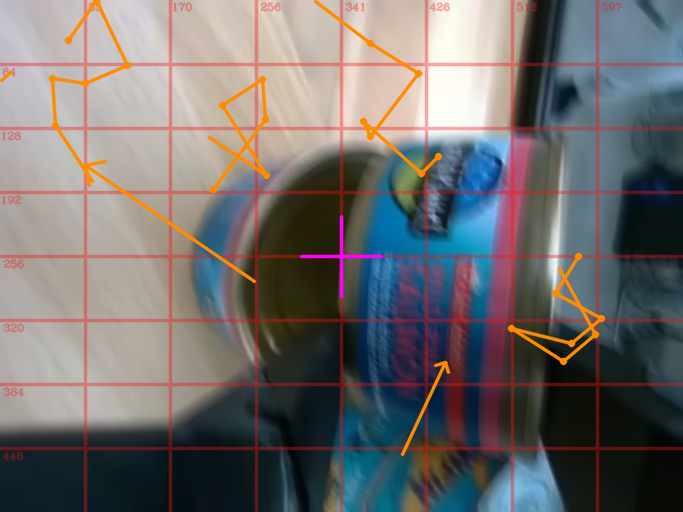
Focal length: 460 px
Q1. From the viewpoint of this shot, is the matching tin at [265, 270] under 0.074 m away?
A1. no

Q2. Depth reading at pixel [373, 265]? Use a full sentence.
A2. From where the picture was taken, pixel [373, 265] is about 0.096 m away.

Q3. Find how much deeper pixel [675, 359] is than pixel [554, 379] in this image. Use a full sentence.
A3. The extra depth of pixel [675, 359] over pixel [554, 379] is 2.616 m.

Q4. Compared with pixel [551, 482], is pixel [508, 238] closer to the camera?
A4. yes

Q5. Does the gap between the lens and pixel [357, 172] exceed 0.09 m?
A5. yes

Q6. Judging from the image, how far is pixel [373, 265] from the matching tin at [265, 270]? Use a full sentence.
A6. The 3D distance between pixel [373, 265] and the matching tin at [265, 270] comes to 0.047 m.

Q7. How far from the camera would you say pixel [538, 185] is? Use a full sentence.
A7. Relative to the camera, pixel [538, 185] sits at a depth of 0.086 m.

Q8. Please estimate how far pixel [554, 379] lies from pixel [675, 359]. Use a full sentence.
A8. The segment joining pixel [554, 379] and pixel [675, 359] has a length of 3.374 m.

